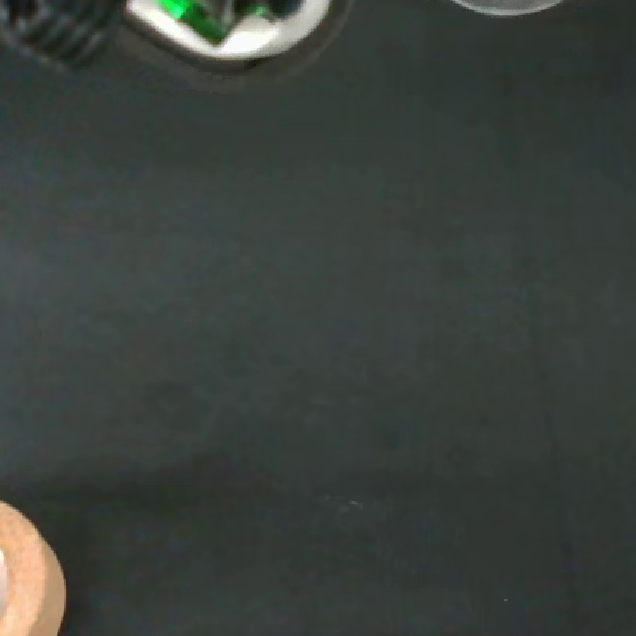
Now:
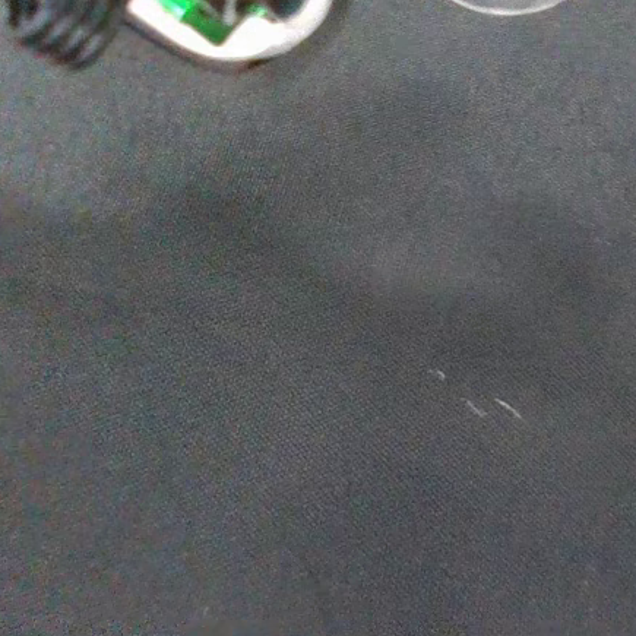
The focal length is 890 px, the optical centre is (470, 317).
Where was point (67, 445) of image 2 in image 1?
[186, 560]
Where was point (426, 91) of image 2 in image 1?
[302, 372]
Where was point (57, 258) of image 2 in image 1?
[160, 484]
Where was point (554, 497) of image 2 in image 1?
[389, 536]
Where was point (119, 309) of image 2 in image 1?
[191, 500]
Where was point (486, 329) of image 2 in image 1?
[348, 473]
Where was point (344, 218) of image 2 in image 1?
[278, 439]
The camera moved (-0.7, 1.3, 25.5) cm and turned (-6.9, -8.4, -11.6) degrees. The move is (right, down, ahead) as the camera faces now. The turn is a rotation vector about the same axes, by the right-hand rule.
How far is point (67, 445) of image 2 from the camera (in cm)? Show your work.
Match in image 1: (186, 560)
Lens distortion: small
With the camera's turn undone = (186, 560) rotated by (6.9, 8.4, 11.6) degrees = (298, 397)
Shift in x = 298 - 67 = 231 px
Pixels from centre = 298 - 470 = -172 px
Depth = (focal length * move right - pixels from centre * move ahead) / shift = (890 * (-0.7) - (-172) * 25.5) / 231 = (-623 - (-4386)) / 231 = 3763 / 231 = 16.3 cm
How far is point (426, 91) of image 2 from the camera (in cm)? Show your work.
Match in image 1: (302, 372)
Lens distortion: small
With the camera's turn undone = (302, 372) rotated by (6.9, 8.4, 11.6) degrees = (437, 244)
Shift in y = 244 - 91 = 153 px
Pixels from centre = 244 - 317 = -73 px
Depth = (focal length * move down - pixels from centre * move ahead) / shift = (890 * 1.3 - (-73) * 25.5) / 153 = (1157 - (-1861.5)) / 153 = 3018.5 / 153 = 19.7 cm
